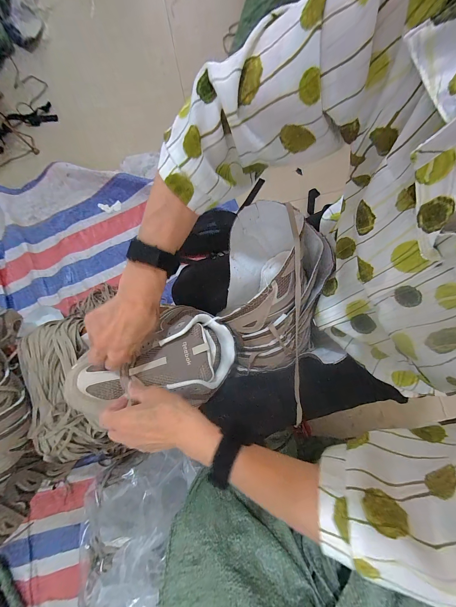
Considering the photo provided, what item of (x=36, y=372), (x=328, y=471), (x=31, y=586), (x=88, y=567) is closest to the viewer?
(x=328, y=471)

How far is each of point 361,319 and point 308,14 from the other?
0.995ft

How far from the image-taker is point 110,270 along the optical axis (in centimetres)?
88.2

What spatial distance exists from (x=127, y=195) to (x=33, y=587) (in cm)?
130.9

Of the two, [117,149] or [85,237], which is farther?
[117,149]

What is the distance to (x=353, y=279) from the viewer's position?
0.328 m

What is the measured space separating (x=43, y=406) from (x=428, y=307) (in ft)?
2.044

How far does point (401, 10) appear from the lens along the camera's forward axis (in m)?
0.144

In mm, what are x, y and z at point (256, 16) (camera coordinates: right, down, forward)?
(91, -913, 786)

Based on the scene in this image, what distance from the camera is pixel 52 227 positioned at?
0.927 m

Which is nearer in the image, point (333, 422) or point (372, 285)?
point (372, 285)

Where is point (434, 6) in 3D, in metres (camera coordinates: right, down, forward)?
(0.111, -0.159, 0.132)

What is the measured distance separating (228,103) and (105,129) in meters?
1.105

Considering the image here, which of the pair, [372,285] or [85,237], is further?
[85,237]

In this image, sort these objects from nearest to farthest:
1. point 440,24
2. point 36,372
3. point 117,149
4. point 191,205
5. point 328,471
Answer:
point 440,24 → point 328,471 → point 191,205 → point 36,372 → point 117,149

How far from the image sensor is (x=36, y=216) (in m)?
0.931

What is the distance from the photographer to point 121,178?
2.859ft

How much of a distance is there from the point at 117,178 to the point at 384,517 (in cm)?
106.9

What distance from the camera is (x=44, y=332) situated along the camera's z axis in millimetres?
494

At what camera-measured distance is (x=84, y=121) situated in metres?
1.056

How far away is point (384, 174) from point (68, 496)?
1139mm

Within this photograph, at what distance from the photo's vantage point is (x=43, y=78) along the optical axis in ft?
3.432

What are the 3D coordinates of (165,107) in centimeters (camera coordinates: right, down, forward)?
(-27.2, -85.0, 105.8)
